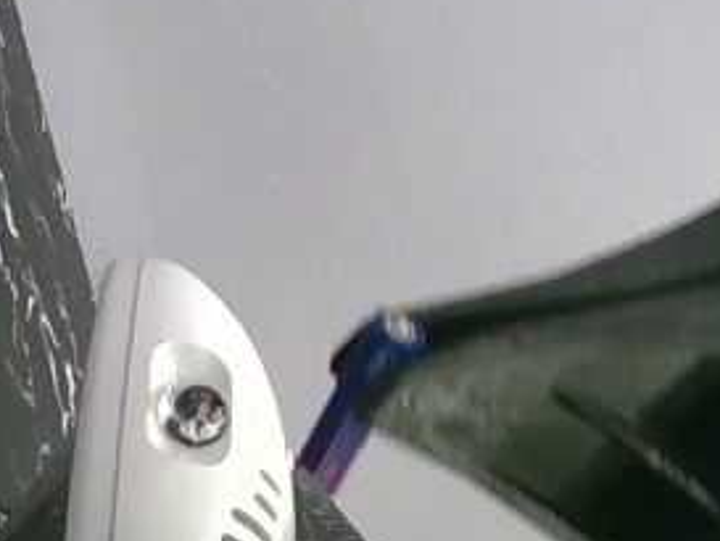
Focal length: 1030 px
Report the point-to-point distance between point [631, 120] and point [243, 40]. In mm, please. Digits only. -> 274
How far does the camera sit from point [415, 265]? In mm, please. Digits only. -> 773
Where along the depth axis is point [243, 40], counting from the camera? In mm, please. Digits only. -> 734
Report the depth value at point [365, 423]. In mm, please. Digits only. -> 186
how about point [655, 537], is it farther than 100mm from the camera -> yes
